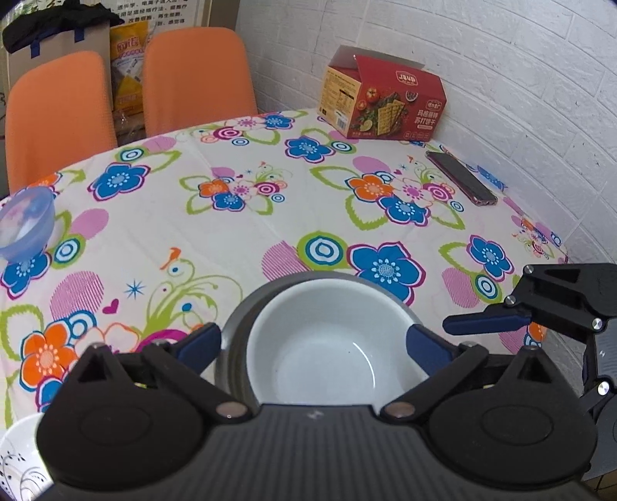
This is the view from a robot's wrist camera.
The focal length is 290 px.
Q1. Could you check which is nearer to the camera, point (368, 237) or point (410, 399)?
A. point (368, 237) B. point (410, 399)
A1. B

Q2. Give me the range from the camera to point (166, 196).
A. 14.8 cm B. 29.0 cm
A2. B

Q3. How far from the camera would you say point (536, 319) is?
A. 1.4 cm B. 2.9 cm C. 6.2 cm D. 13.3 cm
A3. D

Q4. How far is point (207, 276) from me, looking through this camera?
A. 13.4 cm B. 7.6 cm C. 23.4 cm
A4. C

Q5. Estimate how far from the lens point (234, 106) is.
A. 154.2 cm B. 80.9 cm C. 559.5 cm D. 293.7 cm
A5. B

